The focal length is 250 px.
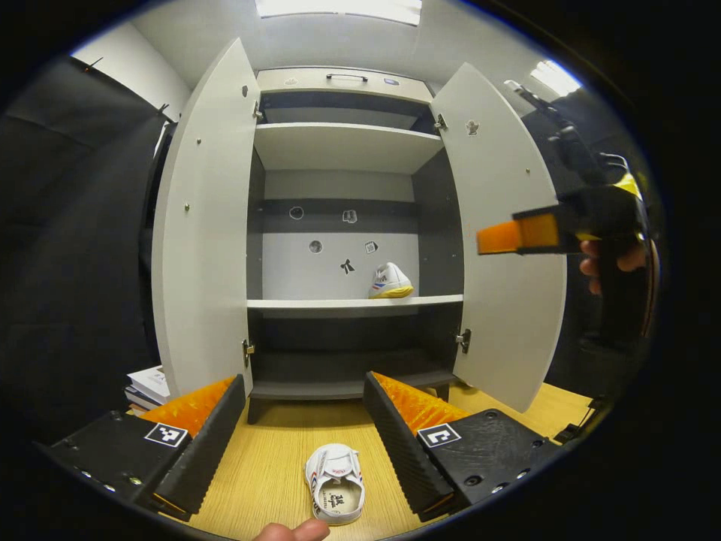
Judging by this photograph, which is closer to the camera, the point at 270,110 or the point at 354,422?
the point at 354,422

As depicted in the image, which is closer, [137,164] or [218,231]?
[218,231]

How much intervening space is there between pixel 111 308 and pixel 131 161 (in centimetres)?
65.9

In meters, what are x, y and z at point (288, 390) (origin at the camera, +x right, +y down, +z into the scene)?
(-0.124, 0.257, 0.383)

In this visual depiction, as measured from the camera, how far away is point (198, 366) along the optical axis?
0.197m

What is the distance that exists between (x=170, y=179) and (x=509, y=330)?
49.5 centimetres

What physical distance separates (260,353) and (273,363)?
0.201ft

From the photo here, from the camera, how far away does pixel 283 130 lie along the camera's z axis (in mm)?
440

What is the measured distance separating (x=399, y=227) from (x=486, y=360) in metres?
0.507

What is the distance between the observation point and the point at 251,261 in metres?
0.476

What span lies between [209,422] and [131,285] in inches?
35.86

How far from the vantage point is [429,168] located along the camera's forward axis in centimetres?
59.9

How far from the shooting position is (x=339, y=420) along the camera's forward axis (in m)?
0.446

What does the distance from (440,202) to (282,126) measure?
0.428m

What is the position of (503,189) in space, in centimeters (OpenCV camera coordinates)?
(24.8, -14.9, 33.0)

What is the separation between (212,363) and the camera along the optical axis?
0.234m

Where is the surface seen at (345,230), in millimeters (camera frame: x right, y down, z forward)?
(-43, -135, 704)

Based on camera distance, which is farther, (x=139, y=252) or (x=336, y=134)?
(x=139, y=252)

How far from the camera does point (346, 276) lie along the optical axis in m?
0.709

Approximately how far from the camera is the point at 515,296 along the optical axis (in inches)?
12.66

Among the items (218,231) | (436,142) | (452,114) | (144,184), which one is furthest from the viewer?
(144,184)

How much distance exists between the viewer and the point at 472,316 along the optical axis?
17.06 inches

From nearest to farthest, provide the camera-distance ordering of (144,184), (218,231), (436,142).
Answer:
(218,231), (436,142), (144,184)
